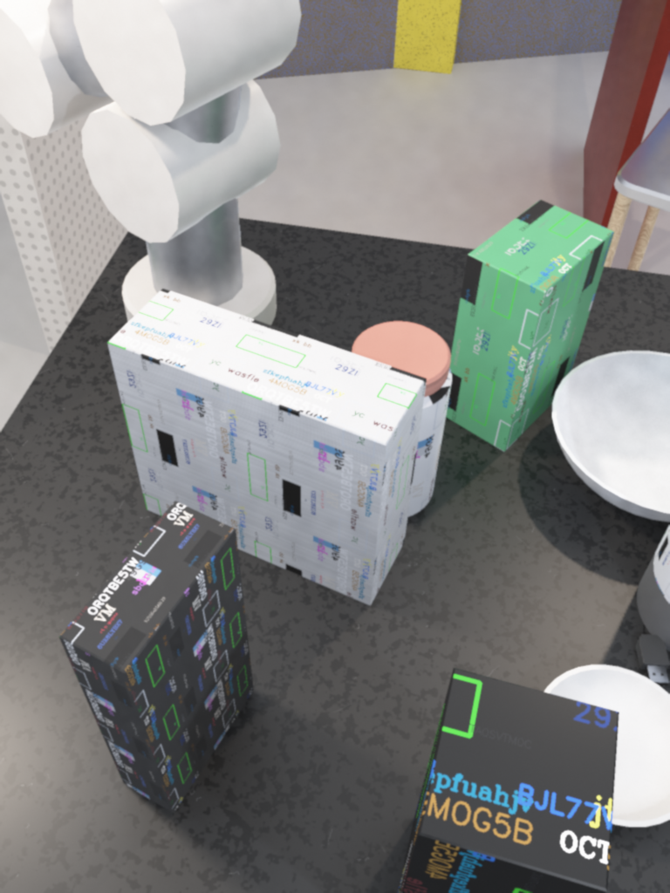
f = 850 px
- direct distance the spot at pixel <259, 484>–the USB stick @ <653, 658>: 28.3 cm
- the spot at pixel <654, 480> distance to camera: 66.8 cm
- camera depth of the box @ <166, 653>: 39.9 cm
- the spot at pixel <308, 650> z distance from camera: 56.9 cm
